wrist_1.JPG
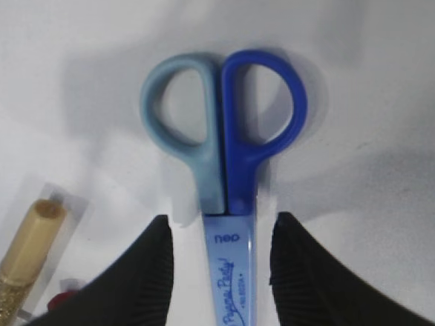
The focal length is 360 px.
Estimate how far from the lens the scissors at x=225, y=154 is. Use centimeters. Approx. 11.7 cm
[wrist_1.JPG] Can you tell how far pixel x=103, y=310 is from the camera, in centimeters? Approx. 7.0 cm
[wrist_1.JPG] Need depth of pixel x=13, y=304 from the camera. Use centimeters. Approx. 14.3 cm
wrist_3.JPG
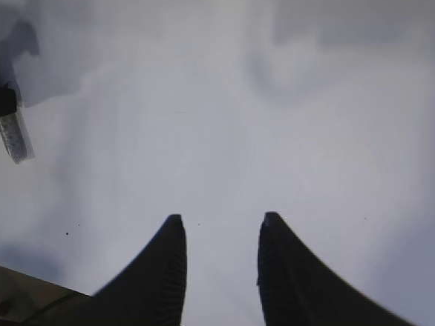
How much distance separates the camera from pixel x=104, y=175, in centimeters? Approx. 33.8 cm
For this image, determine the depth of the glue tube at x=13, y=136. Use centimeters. Approx. 35.2 cm
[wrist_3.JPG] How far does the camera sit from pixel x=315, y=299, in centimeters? Approx. 7.2 cm
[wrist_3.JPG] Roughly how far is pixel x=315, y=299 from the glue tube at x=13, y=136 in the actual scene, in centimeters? Approx. 35.6 cm
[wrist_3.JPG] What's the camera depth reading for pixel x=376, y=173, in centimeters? Approx. 25.4 cm
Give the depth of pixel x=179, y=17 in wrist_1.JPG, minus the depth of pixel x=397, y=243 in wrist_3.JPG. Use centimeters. -15.5 cm
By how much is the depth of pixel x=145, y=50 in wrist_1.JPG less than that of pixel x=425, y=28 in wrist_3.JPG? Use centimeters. 10.3 cm
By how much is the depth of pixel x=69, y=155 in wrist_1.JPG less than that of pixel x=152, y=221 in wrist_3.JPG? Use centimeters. 20.5 cm
